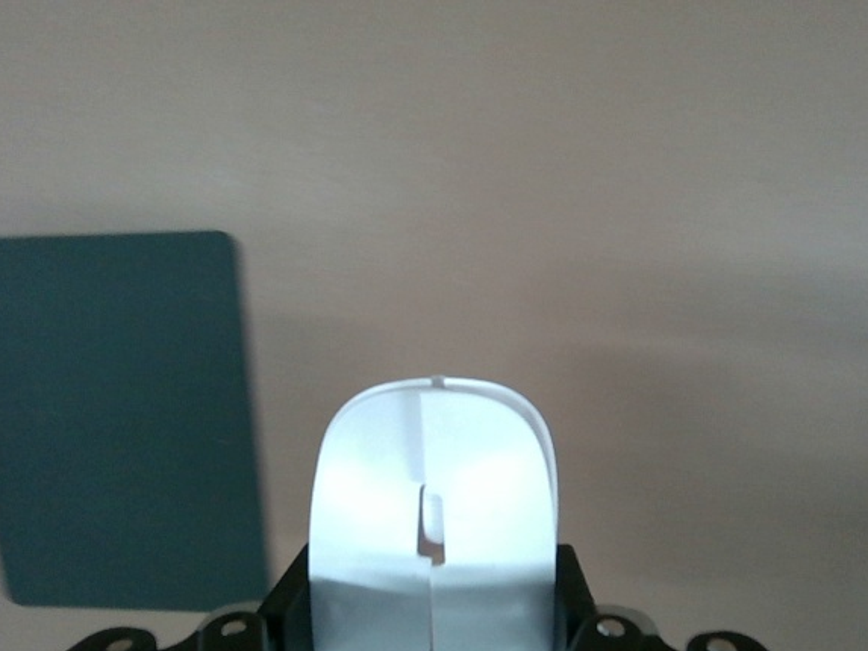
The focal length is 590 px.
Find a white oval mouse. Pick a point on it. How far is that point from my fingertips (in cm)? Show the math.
Where the fingertips would meet: pixel (437, 591), depth ≈ 16.4 cm
White oval mouse: pixel (434, 538), depth ≈ 12.9 cm
Ahead = object depth − fingertip depth = 12.9 − 16.4 = -3.5 cm
Right of the fingertips ≈ 0.1 cm
Down from the fingertips ≈ -2.5 cm
Total distance = √(ahead² + right² + down²) = √((-3.5)² + 0.1² + (-2.5)²) = 4.3 cm
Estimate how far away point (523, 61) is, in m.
0.254
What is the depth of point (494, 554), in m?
0.130
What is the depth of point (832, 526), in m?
0.288
